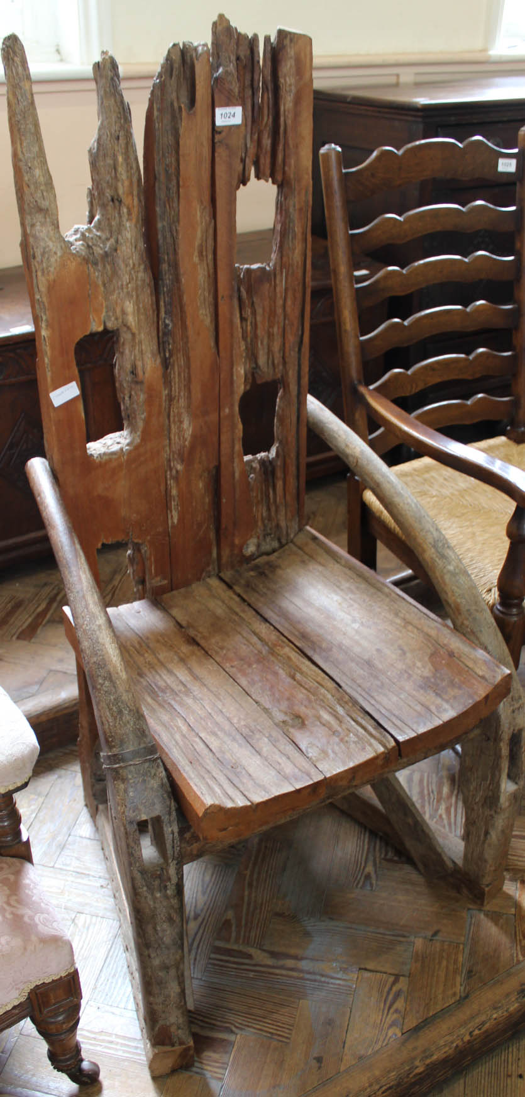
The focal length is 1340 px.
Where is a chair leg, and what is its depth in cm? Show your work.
Pixel: (63, 1027)
Endpoints: (51, 983), (78, 1085)
Span in pixels = √((78 - 51)² + (1085 - 983)²) = 106 px
True span ≈ 13.8 cm
Distance = focal length · true span / span in pixels = 1340 · 13.8 / 106 = 174.5 cm
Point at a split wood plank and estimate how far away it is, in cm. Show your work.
Pixel: (184, 296)
Endpoints: (175, 46), (193, 581)
Span in pixels = √((193 - 175)² + (581 - 46)²) = 535 px
True span ≈ 77.8 cm
Distance = focal length · true span / span in pixels = 1340 · 77.8 / 535 = 194.9 cm
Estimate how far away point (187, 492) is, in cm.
208.2
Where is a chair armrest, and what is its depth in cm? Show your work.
Pixel: (91, 624)
Endpoints: (36, 457), (131, 749)
Span in pixels = √((131 - 36)² + (749 - 457)²) = 307 px
True span ≈ 39.9 cm
Distance = focal length · true span / span in pixels = 1340 · 39.9 / 307 = 174.2 cm
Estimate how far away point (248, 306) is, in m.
2.02
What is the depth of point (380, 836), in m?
2.31
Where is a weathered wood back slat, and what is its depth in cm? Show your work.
Pixel: (264, 290)
Endpoints: (256, 553), (277, 31)
Span in pixels = √((277 - 256)² + (553 - 31)²) = 522 px
True span ≈ 79.4 cm
Distance = focal length · true span / span in pixels = 1340 · 79.4 / 522 = 203.8 cm
